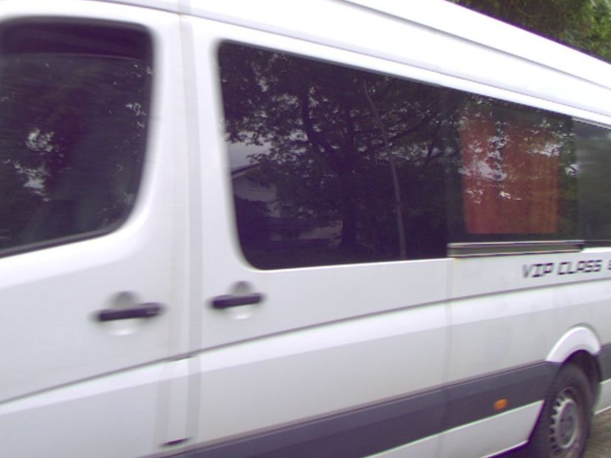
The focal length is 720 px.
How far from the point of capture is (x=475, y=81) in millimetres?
3751

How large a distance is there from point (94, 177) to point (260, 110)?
0.68 m

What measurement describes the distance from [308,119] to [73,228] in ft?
3.69

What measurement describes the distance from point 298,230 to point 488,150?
171 centimetres

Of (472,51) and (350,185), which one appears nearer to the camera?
(350,185)

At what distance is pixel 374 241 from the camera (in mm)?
3000

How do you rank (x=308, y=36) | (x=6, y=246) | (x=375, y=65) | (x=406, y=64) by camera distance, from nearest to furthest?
(x=6, y=246), (x=308, y=36), (x=375, y=65), (x=406, y=64)

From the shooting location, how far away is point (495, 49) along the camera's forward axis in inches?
156

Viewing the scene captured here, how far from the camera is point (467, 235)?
3634 millimetres

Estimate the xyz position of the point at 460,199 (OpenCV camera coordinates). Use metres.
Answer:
(0.71, -0.13, 3.53)

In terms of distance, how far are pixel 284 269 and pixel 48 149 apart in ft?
3.27

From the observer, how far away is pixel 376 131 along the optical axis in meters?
3.13

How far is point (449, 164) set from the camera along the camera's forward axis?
344cm

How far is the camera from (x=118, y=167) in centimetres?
215

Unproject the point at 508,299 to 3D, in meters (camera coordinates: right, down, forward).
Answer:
(1.00, 0.34, 3.86)

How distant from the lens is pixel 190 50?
2.37 m

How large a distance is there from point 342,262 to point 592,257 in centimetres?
223

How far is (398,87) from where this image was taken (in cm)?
320

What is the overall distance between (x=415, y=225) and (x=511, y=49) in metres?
1.39

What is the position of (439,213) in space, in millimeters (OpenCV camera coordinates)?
(583, -68, 3356)

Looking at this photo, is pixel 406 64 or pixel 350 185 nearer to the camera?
pixel 350 185

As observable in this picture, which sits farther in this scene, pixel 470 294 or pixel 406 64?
pixel 470 294

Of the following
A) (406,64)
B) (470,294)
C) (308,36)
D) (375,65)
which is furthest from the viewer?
(470,294)
